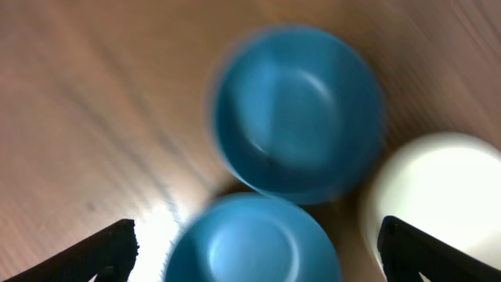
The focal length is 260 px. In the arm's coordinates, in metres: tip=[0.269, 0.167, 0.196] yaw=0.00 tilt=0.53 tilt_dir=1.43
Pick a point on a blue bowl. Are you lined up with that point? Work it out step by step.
Blue bowl: at (298, 102)
Where the gripper would land: (236, 181)
Gap right in the picture ≈ 0.073 m
Gap up in the picture ≈ 0.096 m
Picture right, in the arm's axes = (cos(yaw), sin(yaw)) = (cos(0.00), sin(0.00)) = (1.000, 0.000)
Picture up, in the arm's axes = (-sin(yaw), cos(yaw)) = (0.000, 1.000)
Move = gap right × picture right + gap up × picture up = 0.073 × (1.000, 0.000) + 0.096 × (0.000, 1.000) = (0.073, 0.096) m
Target = tip + move = (0.269, 0.167) + (0.073, 0.096) = (0.342, 0.263) m
Distance to move = √(0.073² + 0.096²) = 0.121 m
Lined up (within 0.02 m)? 0.121 ≥ 0.02, so no
